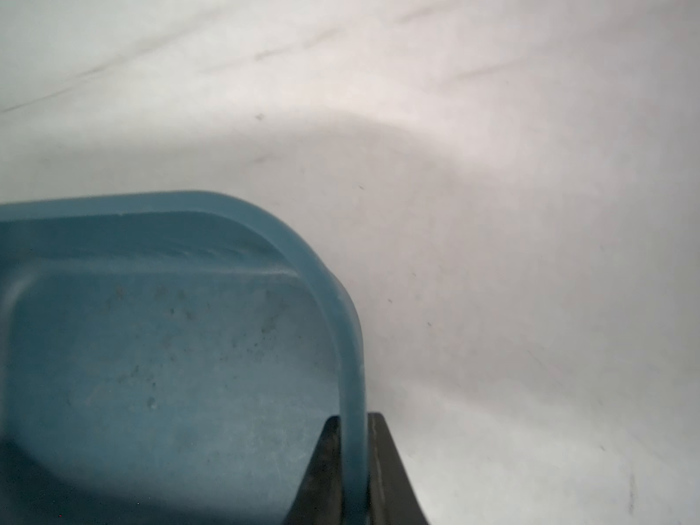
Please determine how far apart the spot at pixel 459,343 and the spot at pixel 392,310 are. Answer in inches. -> roughly 1.3 in
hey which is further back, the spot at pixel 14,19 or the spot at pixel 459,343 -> the spot at pixel 14,19
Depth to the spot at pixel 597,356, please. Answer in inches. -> roughly 4.7 in
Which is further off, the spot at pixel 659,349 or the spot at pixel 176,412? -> the spot at pixel 176,412
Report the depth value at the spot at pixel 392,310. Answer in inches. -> roughly 5.3 in
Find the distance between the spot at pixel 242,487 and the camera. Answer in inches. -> roughly 5.2 in
